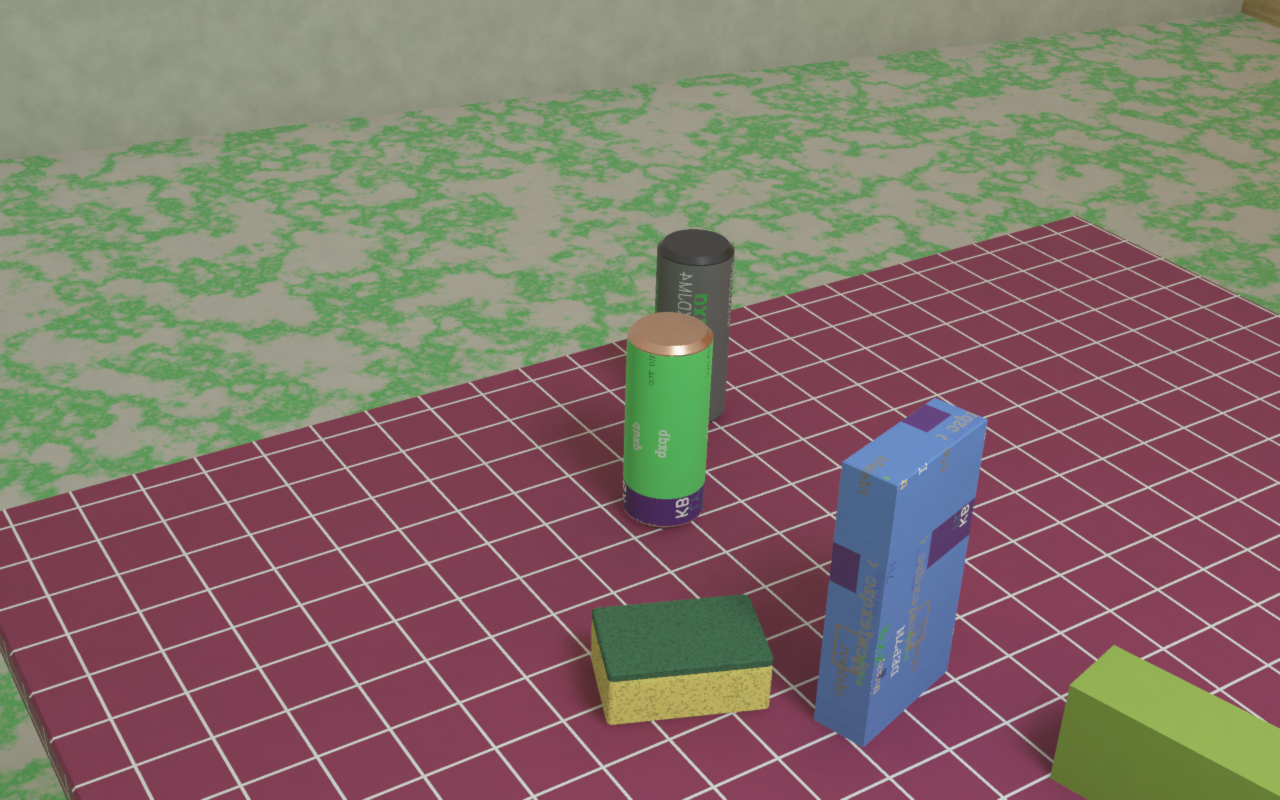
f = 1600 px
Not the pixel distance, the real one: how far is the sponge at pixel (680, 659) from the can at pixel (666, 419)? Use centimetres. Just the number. 17.7
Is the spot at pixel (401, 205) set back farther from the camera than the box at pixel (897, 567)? Yes.
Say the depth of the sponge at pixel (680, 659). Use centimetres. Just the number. 86.4
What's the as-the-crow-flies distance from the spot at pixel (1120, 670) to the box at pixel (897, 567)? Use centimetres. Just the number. 13.0
